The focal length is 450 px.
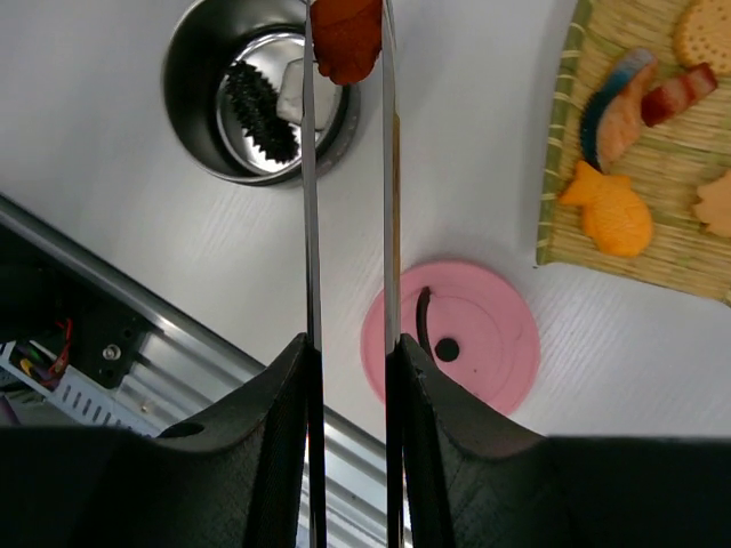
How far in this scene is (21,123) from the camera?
0.371 meters

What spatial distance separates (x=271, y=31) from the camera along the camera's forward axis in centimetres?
31.1

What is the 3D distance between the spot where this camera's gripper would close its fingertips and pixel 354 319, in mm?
189

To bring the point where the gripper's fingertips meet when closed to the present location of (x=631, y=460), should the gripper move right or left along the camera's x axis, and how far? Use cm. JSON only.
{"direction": "right", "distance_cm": 2.3}

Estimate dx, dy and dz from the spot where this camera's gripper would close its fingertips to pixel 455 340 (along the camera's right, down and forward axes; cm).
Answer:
(6.5, 2.3, 15.9)

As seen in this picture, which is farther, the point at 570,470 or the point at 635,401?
the point at 635,401

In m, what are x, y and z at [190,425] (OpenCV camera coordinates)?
(-0.029, 0.024, 0.074)

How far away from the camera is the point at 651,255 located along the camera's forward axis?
0.892 feet

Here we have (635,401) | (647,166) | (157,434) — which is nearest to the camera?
(647,166)

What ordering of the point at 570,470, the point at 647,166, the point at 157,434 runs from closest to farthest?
the point at 570,470, the point at 647,166, the point at 157,434

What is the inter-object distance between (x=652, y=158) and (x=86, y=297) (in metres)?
0.432

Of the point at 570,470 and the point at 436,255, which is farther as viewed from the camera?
the point at 436,255

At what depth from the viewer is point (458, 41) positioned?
0.982 feet

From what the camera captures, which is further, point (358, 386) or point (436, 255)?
point (358, 386)

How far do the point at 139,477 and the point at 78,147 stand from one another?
1.366 feet

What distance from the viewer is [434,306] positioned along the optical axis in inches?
12.13

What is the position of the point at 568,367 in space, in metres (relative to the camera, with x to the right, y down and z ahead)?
(0.142, 0.062, 0.312)

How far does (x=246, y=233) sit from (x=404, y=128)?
0.143 m

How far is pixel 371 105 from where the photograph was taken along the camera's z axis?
316 millimetres

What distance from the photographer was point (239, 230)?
0.346 m

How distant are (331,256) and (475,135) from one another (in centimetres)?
13.3

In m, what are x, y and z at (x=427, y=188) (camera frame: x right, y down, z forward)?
(0.044, -0.063, 0.315)

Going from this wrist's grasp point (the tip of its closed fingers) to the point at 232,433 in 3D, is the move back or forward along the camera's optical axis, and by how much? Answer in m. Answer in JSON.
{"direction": "back", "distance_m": 0.080}

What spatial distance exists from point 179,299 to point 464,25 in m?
0.294

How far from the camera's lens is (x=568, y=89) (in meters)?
0.262

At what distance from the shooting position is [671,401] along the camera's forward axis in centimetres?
30.1

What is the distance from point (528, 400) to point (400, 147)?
0.659ft
